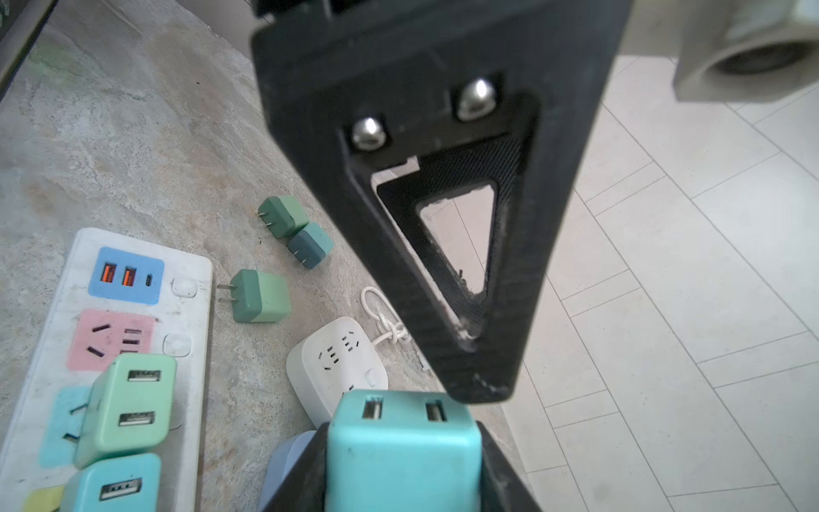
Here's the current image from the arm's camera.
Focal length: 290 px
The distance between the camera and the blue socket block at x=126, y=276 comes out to 19.1 centimeters.
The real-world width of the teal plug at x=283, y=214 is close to 4.7 centimeters.
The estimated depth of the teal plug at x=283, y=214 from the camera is 33.4 centimeters.
